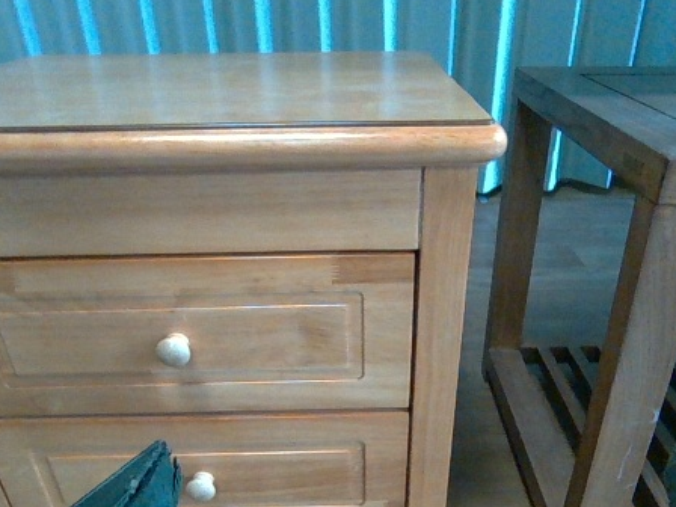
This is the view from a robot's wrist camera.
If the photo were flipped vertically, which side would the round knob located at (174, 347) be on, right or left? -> left
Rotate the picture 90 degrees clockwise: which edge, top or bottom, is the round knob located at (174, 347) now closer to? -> top
